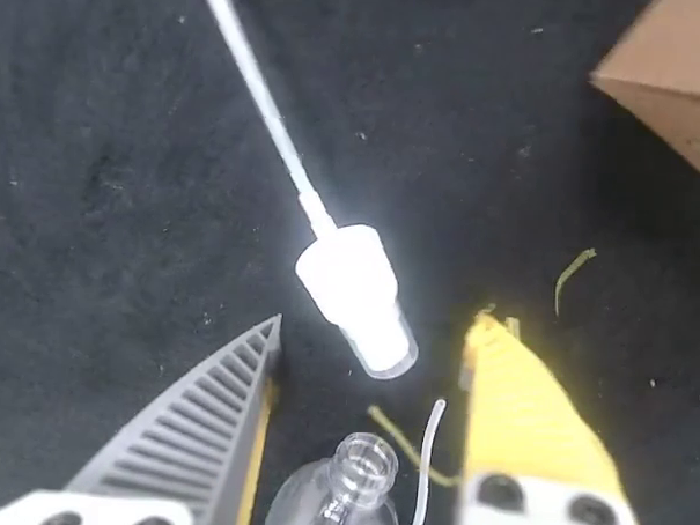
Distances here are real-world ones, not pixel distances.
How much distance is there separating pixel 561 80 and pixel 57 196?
136 mm

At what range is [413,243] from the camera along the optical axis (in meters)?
0.153

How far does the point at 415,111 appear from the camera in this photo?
0.451 ft

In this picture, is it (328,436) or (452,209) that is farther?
(328,436)

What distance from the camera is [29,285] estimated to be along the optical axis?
151 millimetres

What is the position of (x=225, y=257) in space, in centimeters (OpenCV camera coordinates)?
(-3.6, -0.2, 15.1)

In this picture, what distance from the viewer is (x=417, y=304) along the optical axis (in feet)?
0.530

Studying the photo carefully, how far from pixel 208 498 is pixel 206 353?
86mm

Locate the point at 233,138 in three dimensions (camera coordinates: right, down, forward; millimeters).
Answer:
(-31, -33, 137)

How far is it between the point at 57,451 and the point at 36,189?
3.63 inches

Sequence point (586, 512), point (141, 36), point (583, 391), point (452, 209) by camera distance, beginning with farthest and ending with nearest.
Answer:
point (583, 391)
point (452, 209)
point (141, 36)
point (586, 512)

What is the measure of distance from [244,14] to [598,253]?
119 millimetres

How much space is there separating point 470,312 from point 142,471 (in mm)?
108

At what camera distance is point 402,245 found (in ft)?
0.501

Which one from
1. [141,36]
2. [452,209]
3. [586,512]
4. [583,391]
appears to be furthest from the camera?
[583,391]

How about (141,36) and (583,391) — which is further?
(583,391)

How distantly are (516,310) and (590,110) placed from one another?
0.062 meters

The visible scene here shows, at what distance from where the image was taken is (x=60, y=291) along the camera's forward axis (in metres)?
0.152

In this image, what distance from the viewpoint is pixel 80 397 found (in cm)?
16.8

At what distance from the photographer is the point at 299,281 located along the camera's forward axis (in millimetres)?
156

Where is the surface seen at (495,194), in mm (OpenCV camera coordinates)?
(41, -19, 149)

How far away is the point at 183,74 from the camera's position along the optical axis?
0.426ft
